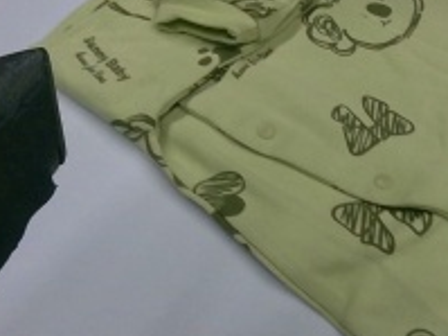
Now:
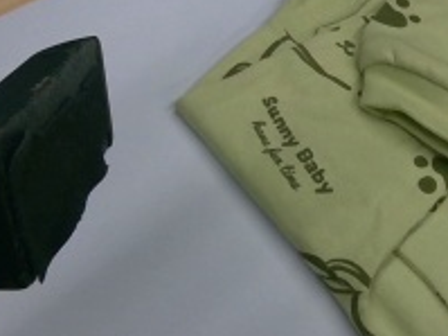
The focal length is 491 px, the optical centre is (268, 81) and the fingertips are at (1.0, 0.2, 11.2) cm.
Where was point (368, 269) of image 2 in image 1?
[154, 115]
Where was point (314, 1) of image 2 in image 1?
out of view
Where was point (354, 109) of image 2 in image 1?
[153, 31]
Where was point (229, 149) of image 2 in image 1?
[58, 73]
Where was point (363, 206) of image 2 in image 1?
[152, 81]
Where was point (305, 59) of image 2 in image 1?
[116, 10]
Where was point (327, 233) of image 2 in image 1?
[125, 102]
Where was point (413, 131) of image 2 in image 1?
[196, 33]
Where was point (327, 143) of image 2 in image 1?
[129, 52]
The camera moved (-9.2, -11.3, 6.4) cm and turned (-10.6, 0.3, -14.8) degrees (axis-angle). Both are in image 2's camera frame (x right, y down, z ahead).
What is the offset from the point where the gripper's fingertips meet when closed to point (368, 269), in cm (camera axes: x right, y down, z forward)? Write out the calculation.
In image 1: (154, 115)
Lens distortion: small
Without the rotation = (154, 115) rotated by (10.6, -0.3, 14.8) degrees = (157, -6)
Parallax in y = -6 − 269 = -275 px
Pixels from centre = -6 − 81 = -87 px
Depth = (focal length × move down − pixels from centre × move ahead) / parallax = (491 × (-11.3) − (-87) × 6.4) / (-275) = (-5548.3 − (-556.8)) / (-275) = -4991.5 / (-275) = 18.2 cm
Right of the camera = (x − centre x) × depth / focal length = (368 − 268) × 18.2 / 491 = 3.7 cm
Down from the camera = (y − centre y) × depth / focal length = (269 − 81) × 18.2 / 491 = 7.0 cm
Offset = (right, down, depth) − fingertips = (3.7, 7.0, 18.2) − (1.0, 0.2, 11.2) = (2.7, 6.8, 7.0) cm
Between the fingers? no
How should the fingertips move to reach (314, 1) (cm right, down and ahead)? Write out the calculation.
In image 1: out of view, so can't triangulate
Depth by eye ≈ 25.2 cm
Right of the camera = (x − centre x) × depth / focal length = (314 − 268) × 25.2 / 491 = 2.4 cm
Down from the camera = (y − centre y) × depth / focal length = (1 − 81) × 25.2 / 491 = -4.1 cm
Offset = (right, down, depth) − fingertips = (2.4, -4.1, 25.2) − (1.0, 0.2, 11.2) = (1.4, -4.3, 14.0) cm
Between the fingers? no
